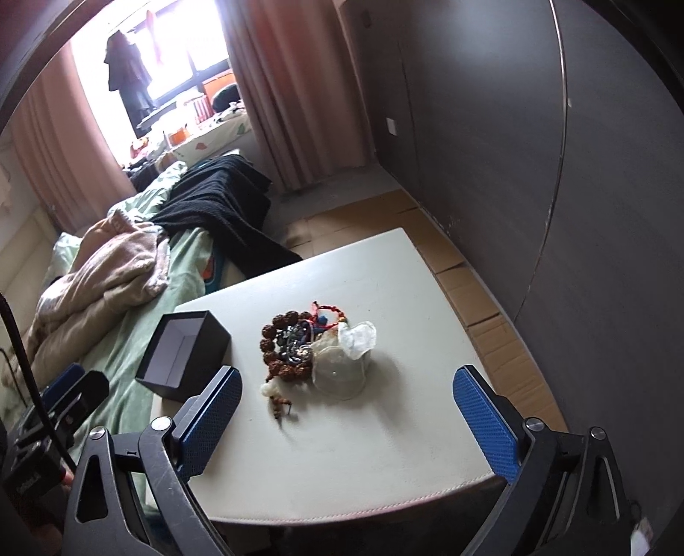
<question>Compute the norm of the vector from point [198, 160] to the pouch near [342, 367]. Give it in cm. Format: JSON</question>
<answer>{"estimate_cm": 172.7}</answer>
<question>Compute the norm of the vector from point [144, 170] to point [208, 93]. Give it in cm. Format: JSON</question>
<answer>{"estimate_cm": 94.1}</answer>
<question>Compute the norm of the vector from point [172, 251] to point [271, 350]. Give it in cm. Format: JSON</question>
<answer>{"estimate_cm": 52.6}</answer>
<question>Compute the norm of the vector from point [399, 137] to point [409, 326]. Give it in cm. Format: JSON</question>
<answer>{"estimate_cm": 113.3}</answer>
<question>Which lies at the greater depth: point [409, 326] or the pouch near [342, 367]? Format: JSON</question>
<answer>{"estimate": "point [409, 326]"}</answer>
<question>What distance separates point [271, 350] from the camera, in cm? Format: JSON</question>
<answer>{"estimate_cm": 29.5}</answer>
